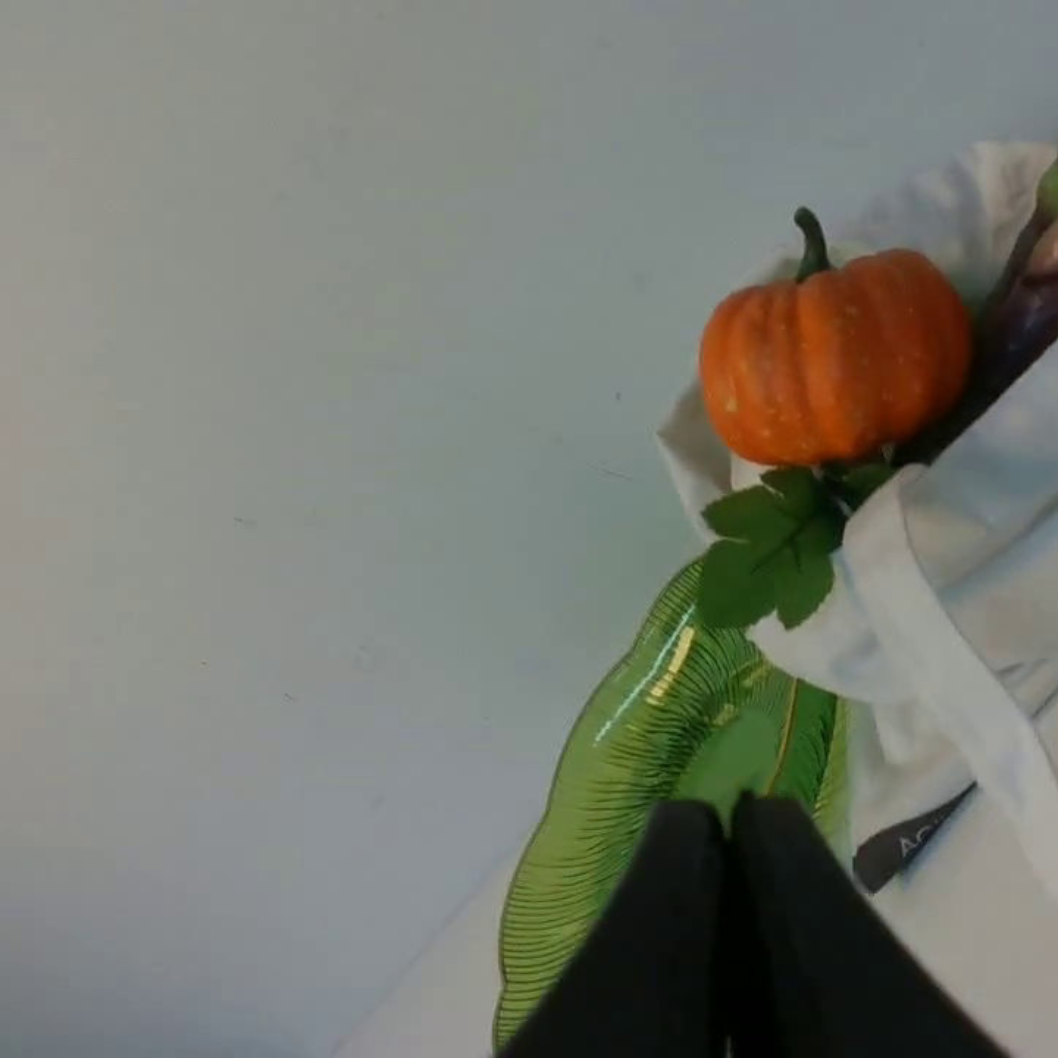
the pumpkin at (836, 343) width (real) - 9 centimetres.
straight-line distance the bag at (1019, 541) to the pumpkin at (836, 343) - 8 centimetres.
